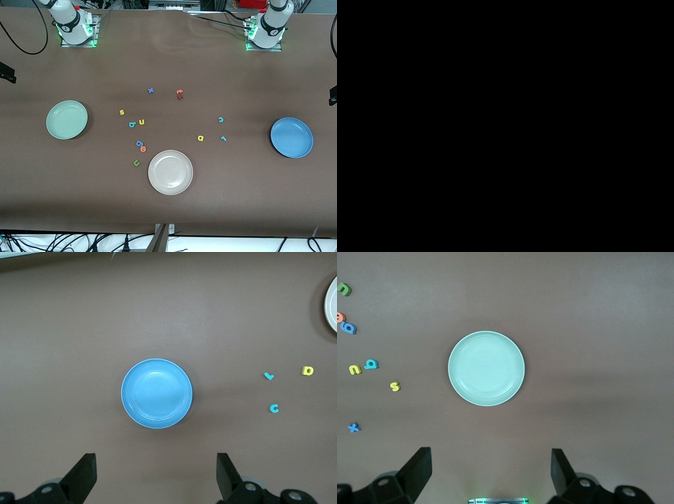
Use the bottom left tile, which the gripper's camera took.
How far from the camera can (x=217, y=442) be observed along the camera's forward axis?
596mm

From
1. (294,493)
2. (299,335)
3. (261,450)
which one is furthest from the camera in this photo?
(261,450)

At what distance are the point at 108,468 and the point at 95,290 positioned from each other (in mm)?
522

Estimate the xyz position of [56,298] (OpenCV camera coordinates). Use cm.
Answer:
(-32.0, -23.0, 57.0)

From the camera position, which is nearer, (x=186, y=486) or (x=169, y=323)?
(x=169, y=323)

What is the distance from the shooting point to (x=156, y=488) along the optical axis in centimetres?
62.0

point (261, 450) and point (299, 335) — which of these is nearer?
point (299, 335)

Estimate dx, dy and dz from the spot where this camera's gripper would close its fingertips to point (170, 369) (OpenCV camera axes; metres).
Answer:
(0.011, -0.094, 0.405)

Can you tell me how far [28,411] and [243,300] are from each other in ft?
2.306

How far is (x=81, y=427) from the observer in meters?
0.609

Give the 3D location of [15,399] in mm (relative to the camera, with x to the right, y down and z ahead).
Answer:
(-467, 57, 609)

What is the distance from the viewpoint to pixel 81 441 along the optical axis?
2.016 ft

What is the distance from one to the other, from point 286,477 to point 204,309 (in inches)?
21.45

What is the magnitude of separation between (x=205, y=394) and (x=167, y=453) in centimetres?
20.7

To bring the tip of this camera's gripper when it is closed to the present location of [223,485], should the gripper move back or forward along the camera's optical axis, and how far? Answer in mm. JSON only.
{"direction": "back", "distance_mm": 33}

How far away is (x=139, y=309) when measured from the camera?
56.4cm

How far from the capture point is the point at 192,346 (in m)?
0.569

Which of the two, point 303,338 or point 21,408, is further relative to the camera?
point 21,408

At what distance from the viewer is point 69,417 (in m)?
0.608

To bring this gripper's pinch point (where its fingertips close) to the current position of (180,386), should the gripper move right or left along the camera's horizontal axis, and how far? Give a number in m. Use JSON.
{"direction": "right", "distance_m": 0.037}

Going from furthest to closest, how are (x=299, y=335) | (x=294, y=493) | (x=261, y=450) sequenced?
(x=261, y=450), (x=299, y=335), (x=294, y=493)

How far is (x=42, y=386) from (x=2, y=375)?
0.413ft

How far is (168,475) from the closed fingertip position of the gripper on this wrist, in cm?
50.3

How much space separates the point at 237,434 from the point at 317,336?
34.8cm

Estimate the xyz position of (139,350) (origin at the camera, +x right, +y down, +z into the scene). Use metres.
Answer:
(-0.087, -0.085, 0.577)

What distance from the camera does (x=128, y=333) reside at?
0.573 metres

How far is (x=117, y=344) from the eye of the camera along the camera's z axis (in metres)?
0.577
